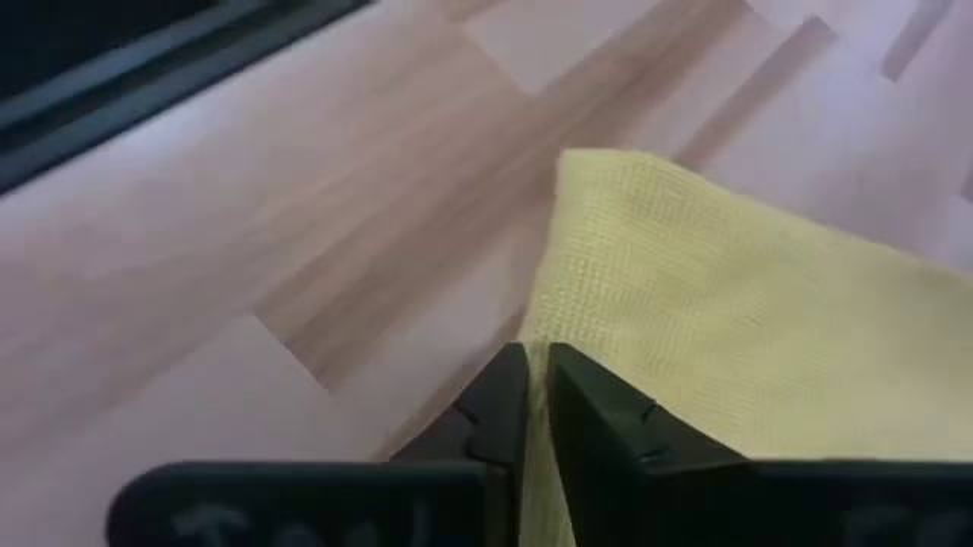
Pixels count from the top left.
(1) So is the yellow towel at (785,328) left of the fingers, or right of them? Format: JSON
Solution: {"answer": "right"}
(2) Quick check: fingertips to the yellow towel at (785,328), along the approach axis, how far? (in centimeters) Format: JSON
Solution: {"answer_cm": 2.6}
